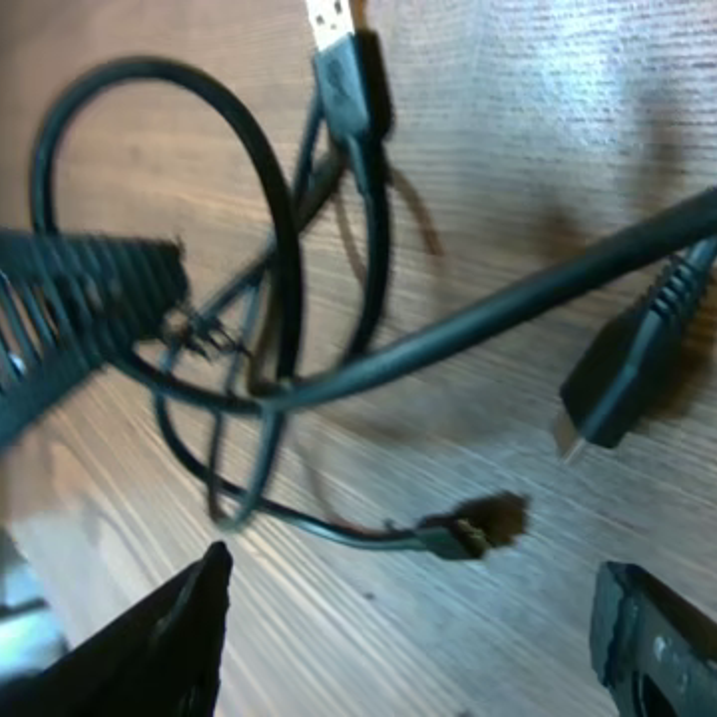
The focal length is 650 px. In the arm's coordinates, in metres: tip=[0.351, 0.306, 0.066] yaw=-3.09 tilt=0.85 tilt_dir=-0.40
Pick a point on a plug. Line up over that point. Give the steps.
Plug: at (618, 381)
Where the gripper would land: (661, 488)
Gap right in the picture ≈ -0.004 m
Gap up in the picture ≈ 0.025 m
Picture right, in the arm's axes = (cos(yaw), sin(yaw)) = (cos(-3.09), sin(-3.09)) = (-0.999, -0.052)
Picture up, in the arm's axes = (-sin(yaw), cos(yaw)) = (0.052, -0.999)
Move = gap right × picture right + gap up × picture up = -0.004 × (-0.999, -0.052) + 0.025 × (0.052, -0.999) = (0.005, -0.025) m
New position = tip + move = (0.351, 0.306) + (0.005, -0.025) = (0.356, 0.281) m
Distance to move = √(0.005² + (-0.025)²) = 0.025 m
Lined up to begin with (within 0.02 m)? 0.025 ≥ 0.02, so no
